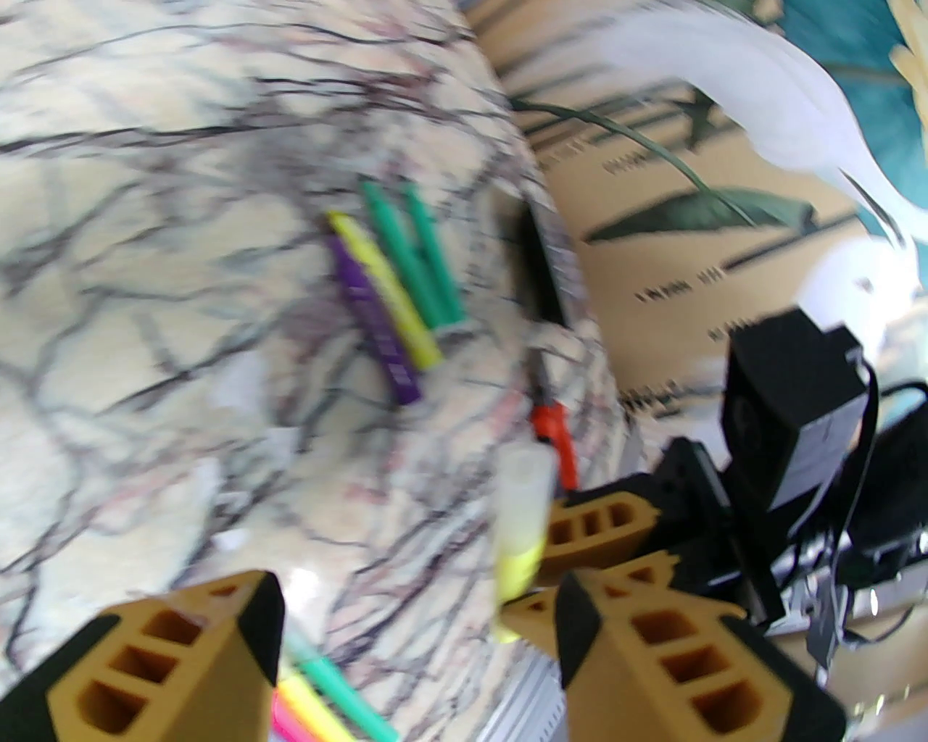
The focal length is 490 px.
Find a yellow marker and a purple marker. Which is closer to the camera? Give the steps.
Yellow marker: pixel (417, 338), depth ≈ 30.9 cm
Purple marker: pixel (359, 292), depth ≈ 27.9 cm
Comparison: 27.9 < 30.9
Closer to the camera: purple marker
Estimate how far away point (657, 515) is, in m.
0.159
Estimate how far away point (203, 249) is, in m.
0.217
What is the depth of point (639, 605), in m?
0.068
